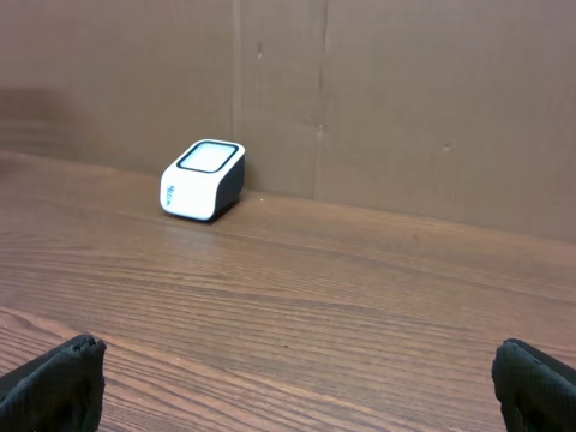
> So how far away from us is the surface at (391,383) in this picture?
About 0.317 m
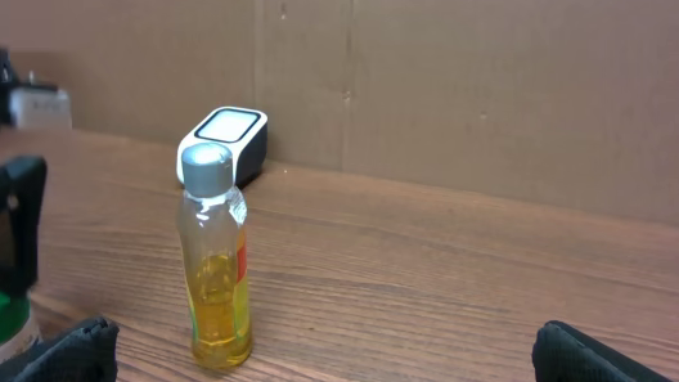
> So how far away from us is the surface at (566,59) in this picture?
About 0.520 m
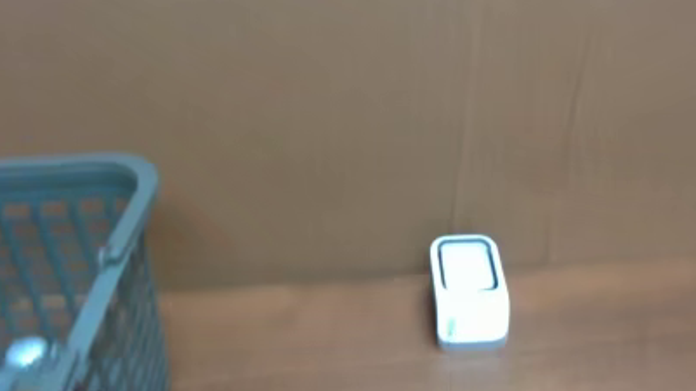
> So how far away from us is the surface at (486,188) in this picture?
About 0.754 m
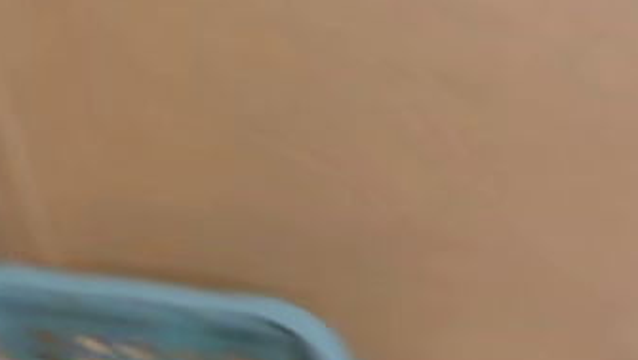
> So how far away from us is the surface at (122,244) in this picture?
About 0.618 m
